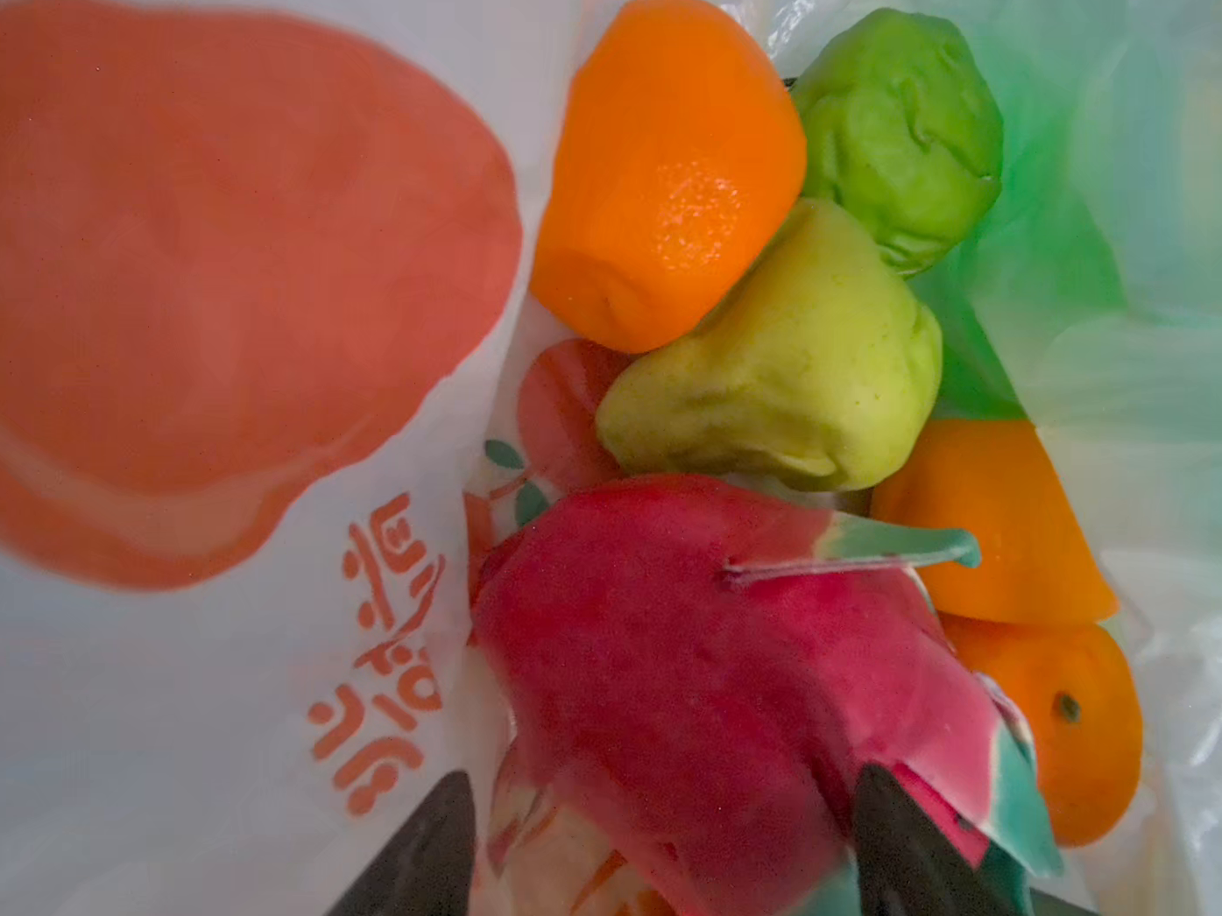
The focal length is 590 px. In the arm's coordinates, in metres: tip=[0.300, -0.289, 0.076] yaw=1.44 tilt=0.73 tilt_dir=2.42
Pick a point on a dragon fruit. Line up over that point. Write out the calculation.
Dragon fruit: pixel (703, 664)
Going straight down, the gripper lands at: (651, 797)
Offset right in the image ≈ 0.009 m
Offset up in the image ≈ 0.019 m
Image right, in the arm's axes = (cos(yaw), sin(yaw)) = (cos(1.44), sin(1.44)) = (0.130, 0.991)
Image up, in the arm's axes = (-sin(yaw), cos(yaw)) = (-0.991, 0.130)
Move = offset right × image right + offset up × image up = 0.009 × (0.130, 0.991) + 0.019 × (-0.991, 0.130) = (-0.018, 0.011) m
Goal = tip + move = (0.300, -0.289) + (-0.018, 0.011) = (0.282, -0.278) m
Length of the move = √((-0.018)² + 0.011²) = 0.021 m
Already lined up (within 0.02 m)? 0.021 ≥ 0.02, so no
